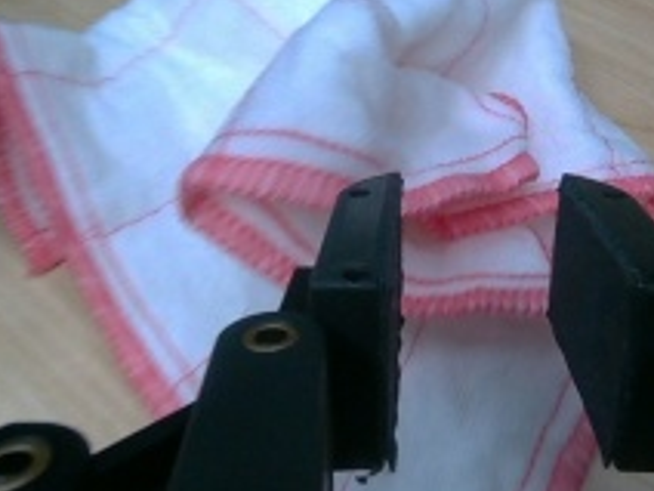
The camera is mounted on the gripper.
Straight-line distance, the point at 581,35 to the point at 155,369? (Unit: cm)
16.9 cm
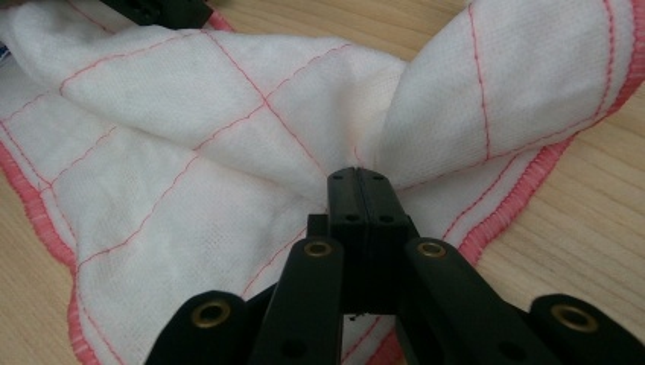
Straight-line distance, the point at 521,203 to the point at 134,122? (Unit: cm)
14.0 cm
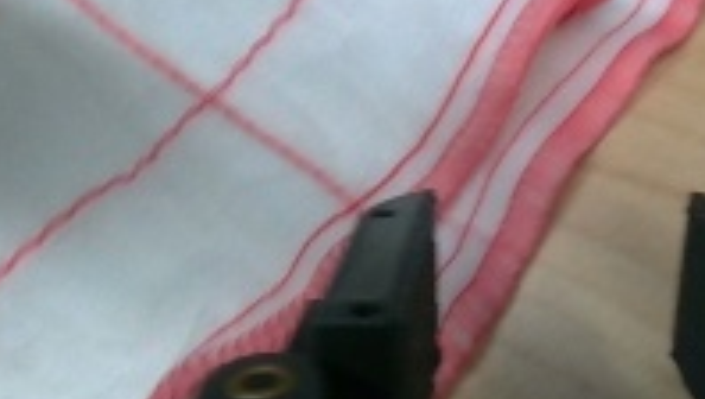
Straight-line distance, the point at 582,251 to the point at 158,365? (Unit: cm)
7.2 cm
